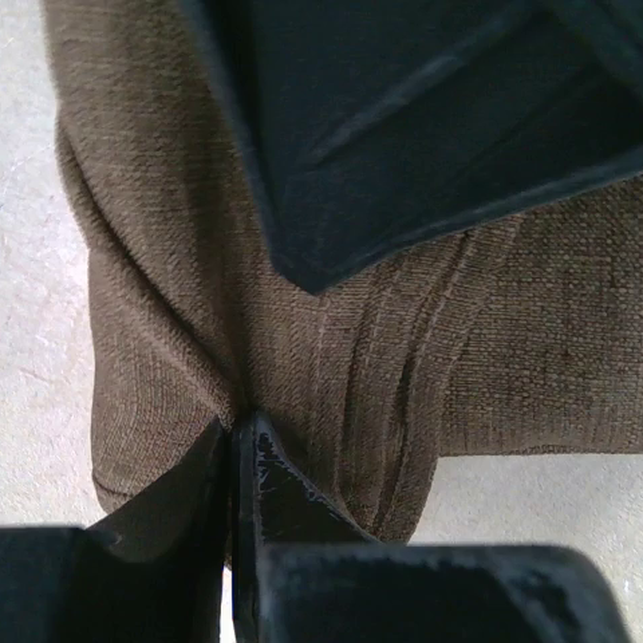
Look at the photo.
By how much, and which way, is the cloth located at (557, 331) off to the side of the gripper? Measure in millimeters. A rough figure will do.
right 72

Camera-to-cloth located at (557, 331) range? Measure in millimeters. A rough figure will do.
129

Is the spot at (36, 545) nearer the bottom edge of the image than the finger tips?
yes

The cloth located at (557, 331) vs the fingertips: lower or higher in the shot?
higher

